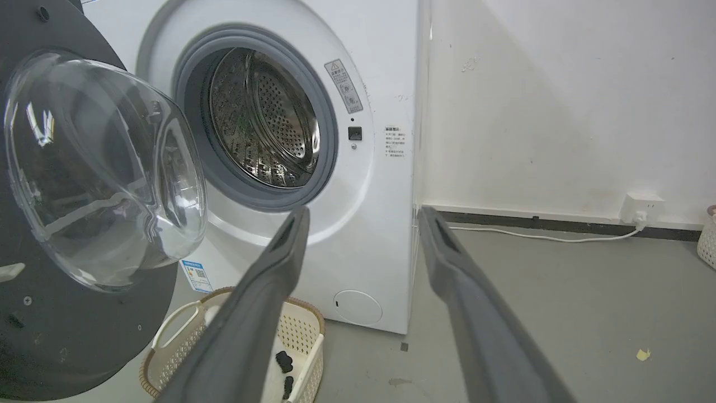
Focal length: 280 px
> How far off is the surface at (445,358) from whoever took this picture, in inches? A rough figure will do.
Looks like 24 inches.
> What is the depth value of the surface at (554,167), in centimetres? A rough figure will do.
87 centimetres or so.
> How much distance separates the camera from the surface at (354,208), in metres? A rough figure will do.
Somewhere near 0.50 metres.
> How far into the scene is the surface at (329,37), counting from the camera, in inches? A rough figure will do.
The surface at (329,37) sits about 15 inches away.
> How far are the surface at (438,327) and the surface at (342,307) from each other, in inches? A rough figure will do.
Approximately 10 inches.
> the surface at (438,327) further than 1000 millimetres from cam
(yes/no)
No
